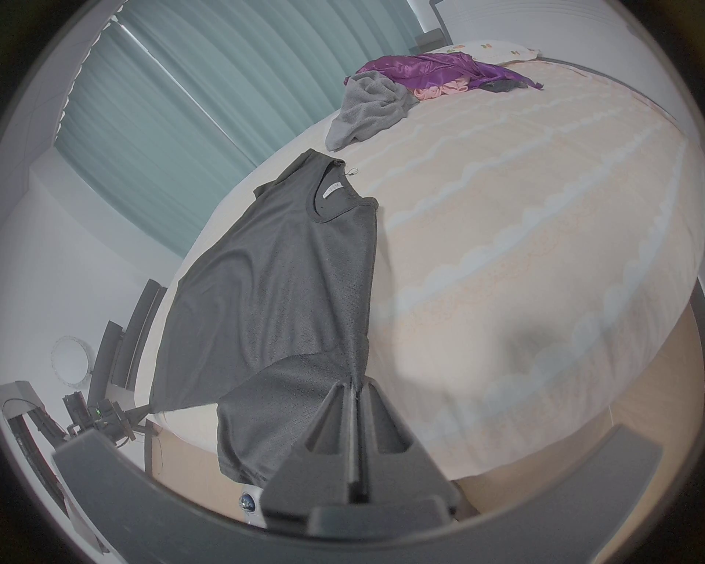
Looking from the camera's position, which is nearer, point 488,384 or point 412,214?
point 488,384

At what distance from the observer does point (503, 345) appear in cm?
8.1

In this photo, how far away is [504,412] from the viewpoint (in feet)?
0.21

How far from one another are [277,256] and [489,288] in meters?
0.21

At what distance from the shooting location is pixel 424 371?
0.313ft

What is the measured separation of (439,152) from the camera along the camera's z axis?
18.8 centimetres

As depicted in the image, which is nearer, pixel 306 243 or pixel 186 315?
pixel 306 243

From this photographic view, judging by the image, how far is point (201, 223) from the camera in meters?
1.67

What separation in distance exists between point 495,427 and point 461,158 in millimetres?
231

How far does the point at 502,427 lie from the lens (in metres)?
0.06

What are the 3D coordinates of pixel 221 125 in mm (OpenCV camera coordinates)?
(-1008, -1200, 1014)

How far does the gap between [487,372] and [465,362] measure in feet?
0.04

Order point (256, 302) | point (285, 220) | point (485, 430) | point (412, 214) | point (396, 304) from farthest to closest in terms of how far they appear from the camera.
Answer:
point (285, 220) > point (256, 302) > point (412, 214) > point (396, 304) > point (485, 430)

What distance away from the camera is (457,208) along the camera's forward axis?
0.14 meters

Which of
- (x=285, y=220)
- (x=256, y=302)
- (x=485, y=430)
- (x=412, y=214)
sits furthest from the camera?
(x=285, y=220)

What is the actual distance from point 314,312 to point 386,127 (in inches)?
14.48

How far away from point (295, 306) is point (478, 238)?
15.4 centimetres

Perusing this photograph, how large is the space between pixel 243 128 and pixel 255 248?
5.084 ft

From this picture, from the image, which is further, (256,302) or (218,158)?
(218,158)

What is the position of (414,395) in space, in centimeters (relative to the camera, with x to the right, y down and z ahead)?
(3.4, 6.1, 9.1)

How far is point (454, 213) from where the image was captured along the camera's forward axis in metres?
0.14

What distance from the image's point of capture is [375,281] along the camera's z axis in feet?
0.47

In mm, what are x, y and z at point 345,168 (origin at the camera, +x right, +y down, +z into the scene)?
(-11, -182, 278)
